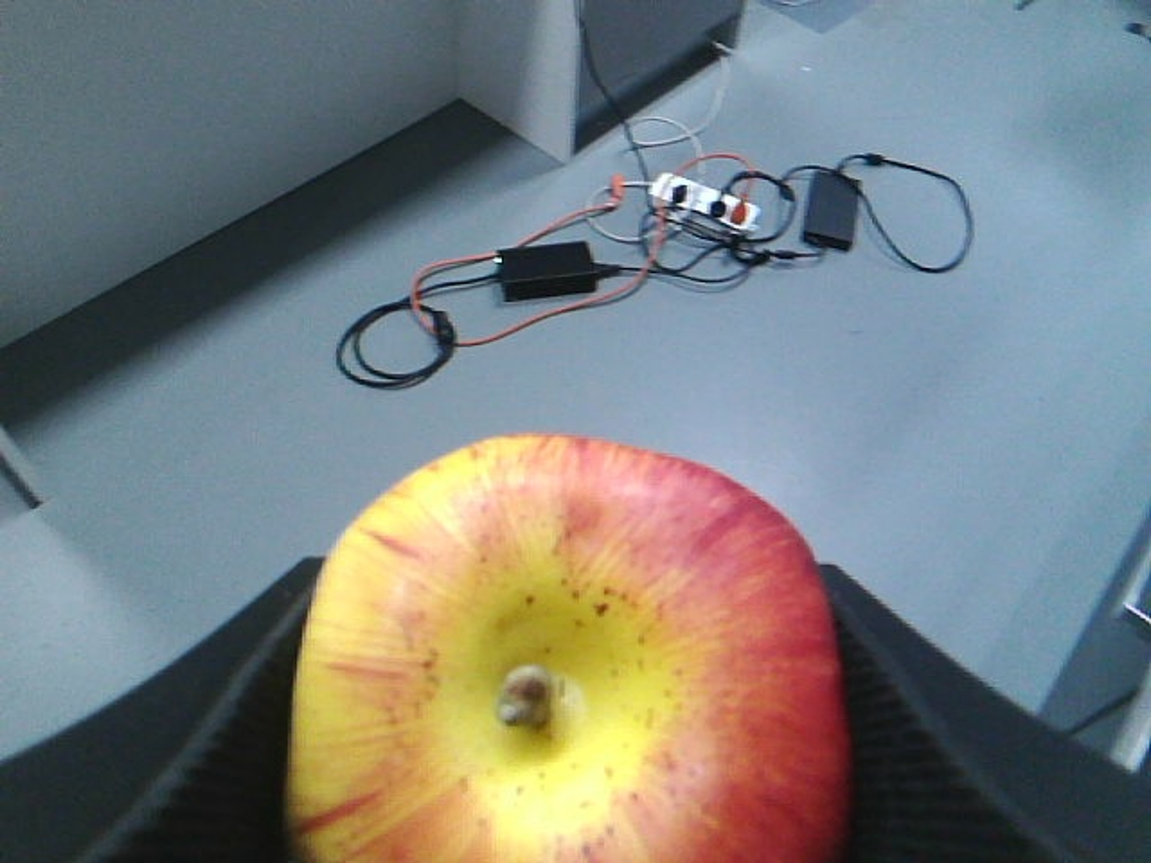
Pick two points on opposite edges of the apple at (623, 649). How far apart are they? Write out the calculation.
Physical span ≈ 5.4 cm
Edges: (303, 649), (835, 649)
Span in the image = 835 - 303 = 532 px
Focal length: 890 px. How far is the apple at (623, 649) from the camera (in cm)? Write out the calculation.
Depth = focal length × physical span / span in the image = 890 × 5.4 / 532 = 9.0 cm
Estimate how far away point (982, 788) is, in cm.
6.6
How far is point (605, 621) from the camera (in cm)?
9.2
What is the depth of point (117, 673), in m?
1.154
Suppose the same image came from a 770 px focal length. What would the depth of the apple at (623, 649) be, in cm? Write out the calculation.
Depth = focal length × physical span / span in the image = 770 × 5.4 / 532 = 7.8 cm
